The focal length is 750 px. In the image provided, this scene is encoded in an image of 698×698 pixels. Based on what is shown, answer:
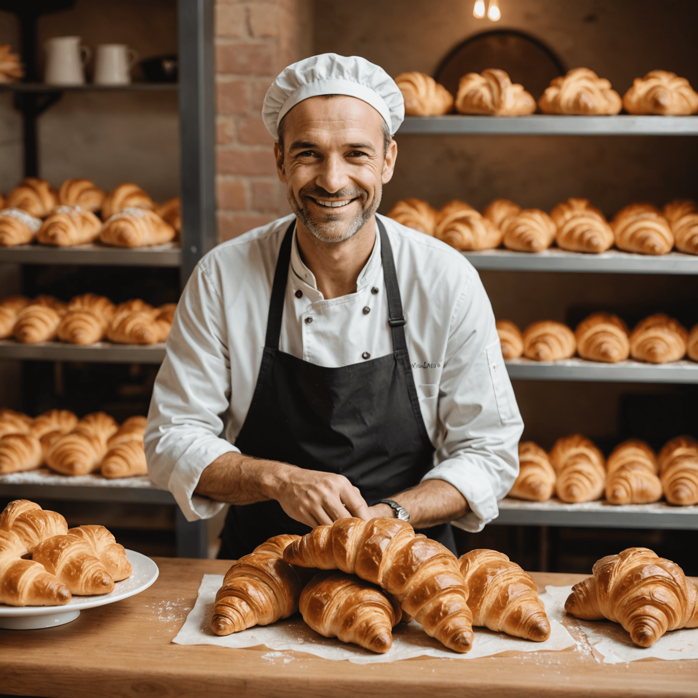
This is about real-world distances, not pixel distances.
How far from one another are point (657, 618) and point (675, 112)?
1953mm

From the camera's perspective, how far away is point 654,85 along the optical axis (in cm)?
258

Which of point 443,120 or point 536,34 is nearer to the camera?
point 443,120

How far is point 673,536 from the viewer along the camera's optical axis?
3225mm

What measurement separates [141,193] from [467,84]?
1347 mm

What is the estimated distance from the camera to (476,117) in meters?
2.58

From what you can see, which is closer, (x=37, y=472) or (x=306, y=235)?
(x=306, y=235)

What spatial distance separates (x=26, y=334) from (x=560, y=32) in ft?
8.25

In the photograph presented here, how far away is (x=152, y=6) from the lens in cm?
316

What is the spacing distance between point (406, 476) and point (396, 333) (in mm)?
362

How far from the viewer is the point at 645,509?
2611mm

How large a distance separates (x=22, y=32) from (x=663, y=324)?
9.44 feet

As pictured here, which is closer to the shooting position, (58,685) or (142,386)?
(58,685)

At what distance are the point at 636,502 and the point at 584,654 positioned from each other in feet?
5.18

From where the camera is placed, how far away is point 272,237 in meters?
1.95

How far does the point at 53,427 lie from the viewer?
3.00 m

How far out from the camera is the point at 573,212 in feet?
9.04

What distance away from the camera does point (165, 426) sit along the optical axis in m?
1.77

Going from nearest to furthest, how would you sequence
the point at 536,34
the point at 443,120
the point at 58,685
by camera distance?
1. the point at 58,685
2. the point at 443,120
3. the point at 536,34

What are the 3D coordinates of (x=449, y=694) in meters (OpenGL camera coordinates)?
(0.15, -0.51, -1.11)

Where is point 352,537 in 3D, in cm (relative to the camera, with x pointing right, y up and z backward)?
(1, -31, -121)

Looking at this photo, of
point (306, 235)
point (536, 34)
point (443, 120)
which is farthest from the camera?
point (536, 34)

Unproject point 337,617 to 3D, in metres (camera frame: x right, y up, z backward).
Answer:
(-0.02, -0.42, -1.18)
